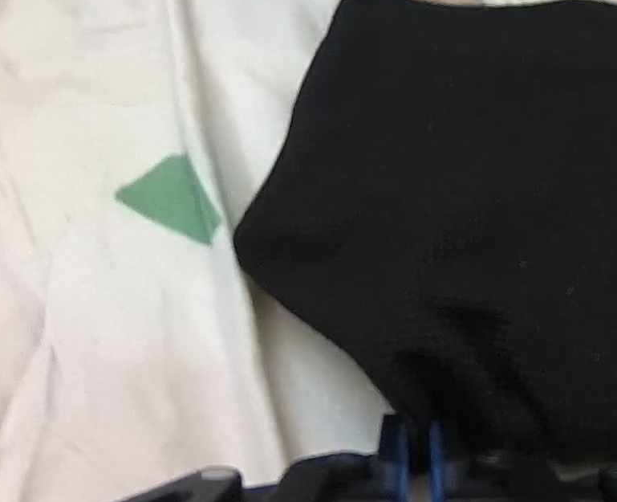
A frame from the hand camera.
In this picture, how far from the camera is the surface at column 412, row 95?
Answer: About 241 millimetres.
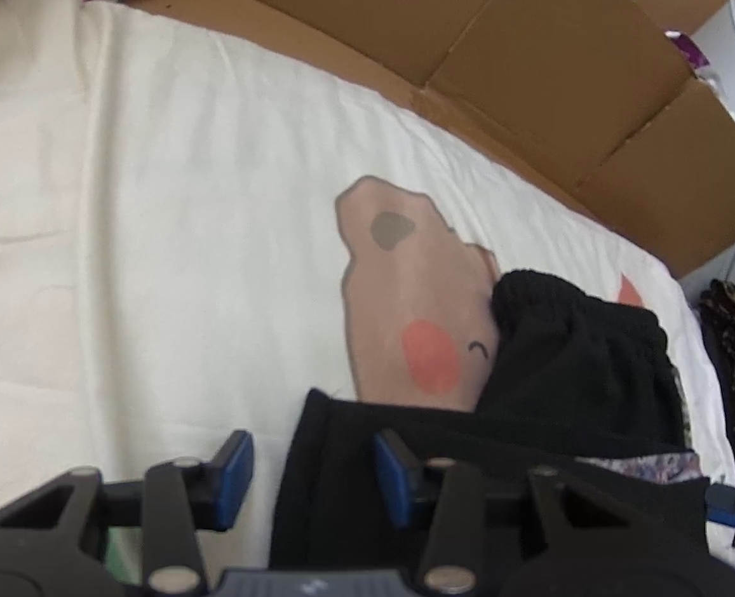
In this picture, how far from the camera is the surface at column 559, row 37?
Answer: About 360 millimetres.
